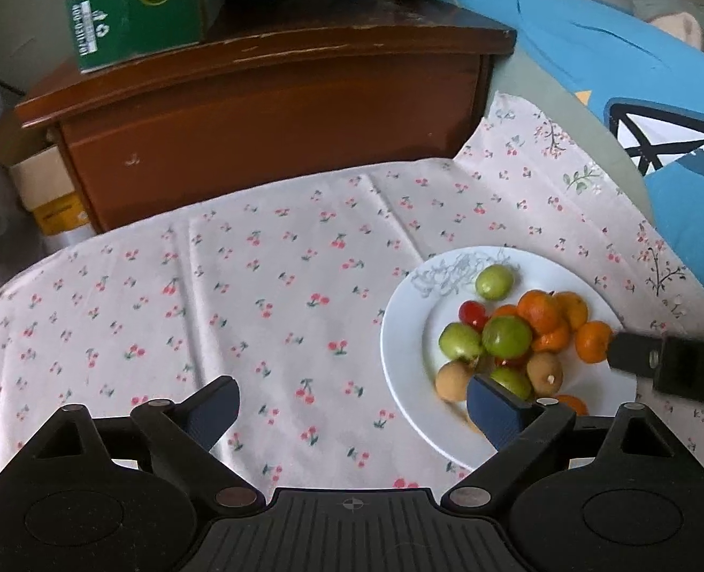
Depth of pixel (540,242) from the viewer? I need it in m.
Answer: 0.369 m
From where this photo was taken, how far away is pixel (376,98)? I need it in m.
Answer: 0.377 m
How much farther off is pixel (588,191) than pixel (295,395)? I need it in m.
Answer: 0.048 m
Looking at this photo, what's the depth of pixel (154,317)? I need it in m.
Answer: 0.305 m
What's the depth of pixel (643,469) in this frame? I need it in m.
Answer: 0.057 m
